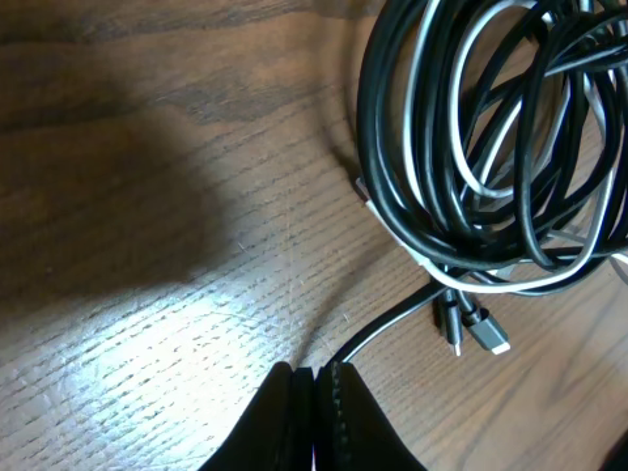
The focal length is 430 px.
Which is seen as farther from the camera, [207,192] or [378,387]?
[378,387]

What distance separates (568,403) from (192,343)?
267 millimetres

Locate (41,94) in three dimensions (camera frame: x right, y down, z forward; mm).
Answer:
(-54, -28, 84)

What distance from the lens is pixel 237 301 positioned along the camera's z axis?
12.0 cm

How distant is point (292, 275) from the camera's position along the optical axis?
128mm

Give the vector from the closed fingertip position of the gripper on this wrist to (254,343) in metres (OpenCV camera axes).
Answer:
(-0.017, -0.002, 0.032)

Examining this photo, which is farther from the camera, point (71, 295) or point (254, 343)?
point (254, 343)

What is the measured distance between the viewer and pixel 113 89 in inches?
3.55

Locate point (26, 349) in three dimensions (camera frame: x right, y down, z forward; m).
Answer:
(-0.065, 0.026, 0.095)

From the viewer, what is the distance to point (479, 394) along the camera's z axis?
20.9cm

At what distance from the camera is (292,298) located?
0.131 metres

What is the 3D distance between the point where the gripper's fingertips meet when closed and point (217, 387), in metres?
0.042

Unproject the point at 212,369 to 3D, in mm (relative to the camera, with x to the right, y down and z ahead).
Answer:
(-29, 39, 122)

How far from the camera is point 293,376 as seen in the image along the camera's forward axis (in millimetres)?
86

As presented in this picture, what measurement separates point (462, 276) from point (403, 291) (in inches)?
0.85

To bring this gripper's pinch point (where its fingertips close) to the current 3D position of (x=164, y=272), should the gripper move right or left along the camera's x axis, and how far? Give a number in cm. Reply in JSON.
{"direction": "left", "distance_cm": 3.7}

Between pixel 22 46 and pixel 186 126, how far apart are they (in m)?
0.034

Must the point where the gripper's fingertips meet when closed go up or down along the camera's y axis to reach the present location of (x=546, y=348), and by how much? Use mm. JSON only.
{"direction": "down", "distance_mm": 29}

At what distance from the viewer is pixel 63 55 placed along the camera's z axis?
8.4 centimetres

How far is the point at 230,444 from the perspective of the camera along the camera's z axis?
0.061 meters

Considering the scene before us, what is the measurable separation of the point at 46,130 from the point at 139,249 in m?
0.032

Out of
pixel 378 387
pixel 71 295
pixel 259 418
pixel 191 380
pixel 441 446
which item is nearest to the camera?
pixel 259 418

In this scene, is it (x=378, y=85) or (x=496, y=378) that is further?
(x=496, y=378)

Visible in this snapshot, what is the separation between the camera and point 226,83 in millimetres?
102

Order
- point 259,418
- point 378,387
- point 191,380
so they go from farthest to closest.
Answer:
point 378,387 → point 191,380 → point 259,418
